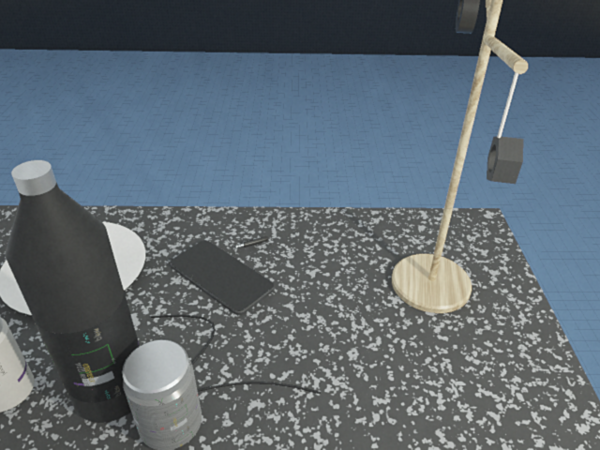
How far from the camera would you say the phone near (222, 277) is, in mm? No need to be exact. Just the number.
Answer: 770
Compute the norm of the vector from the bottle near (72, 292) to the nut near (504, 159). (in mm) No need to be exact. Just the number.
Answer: 394
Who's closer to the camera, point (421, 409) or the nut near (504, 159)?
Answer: nut near (504, 159)
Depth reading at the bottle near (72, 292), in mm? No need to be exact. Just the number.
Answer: 470
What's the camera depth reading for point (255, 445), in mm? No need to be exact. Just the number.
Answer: 573
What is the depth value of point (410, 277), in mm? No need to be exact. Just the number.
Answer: 766
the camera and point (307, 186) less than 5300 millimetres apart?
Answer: Yes.
